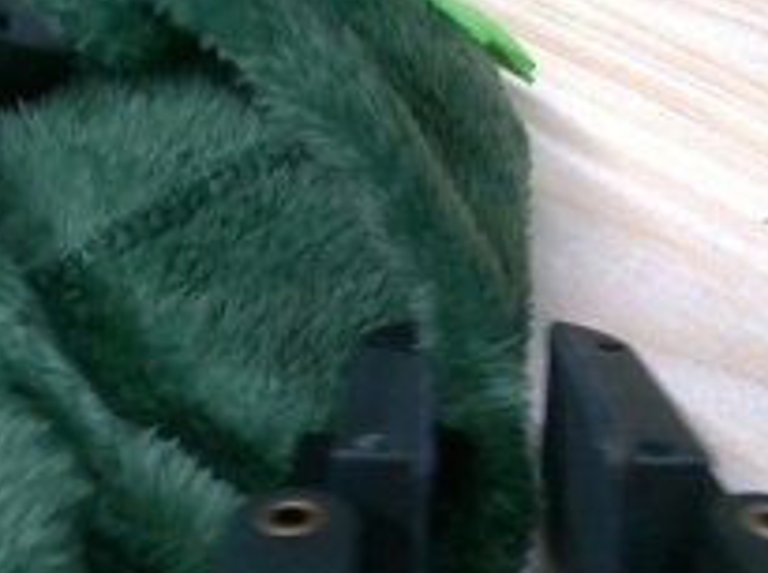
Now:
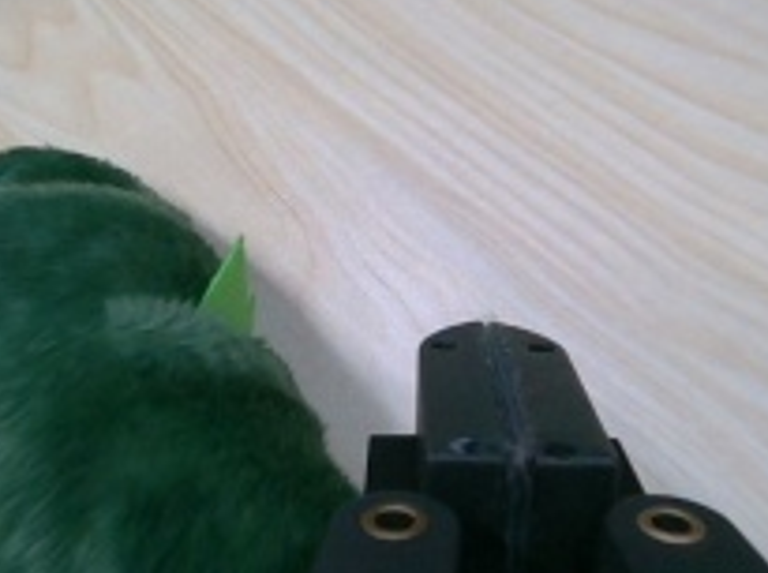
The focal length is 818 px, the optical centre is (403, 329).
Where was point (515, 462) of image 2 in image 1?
on the gripper
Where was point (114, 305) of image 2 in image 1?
moved
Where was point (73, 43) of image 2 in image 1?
out of view
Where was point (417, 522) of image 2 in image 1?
on the gripper
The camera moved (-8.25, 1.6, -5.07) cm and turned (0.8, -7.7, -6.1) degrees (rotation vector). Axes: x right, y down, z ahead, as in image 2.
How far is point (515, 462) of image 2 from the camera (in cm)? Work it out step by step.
In image 1: it moves with the camera, so can't triangulate
Depth ≈ 7.5 cm
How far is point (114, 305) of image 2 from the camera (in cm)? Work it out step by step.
In image 1: it moved, so can't triangulate
Depth ≈ 10.2 cm
